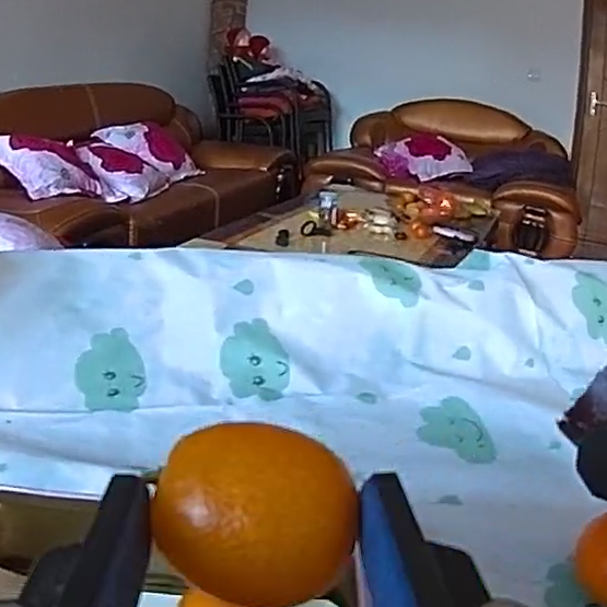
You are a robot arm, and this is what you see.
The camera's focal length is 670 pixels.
how wide would u say the larger orange seen at 251,505 is
Roughly is fine.
Answer: 4 centimetres
From this vantage point, how far off is the larger orange seen at 251,505? Roughly is fine.
Answer: 11 centimetres
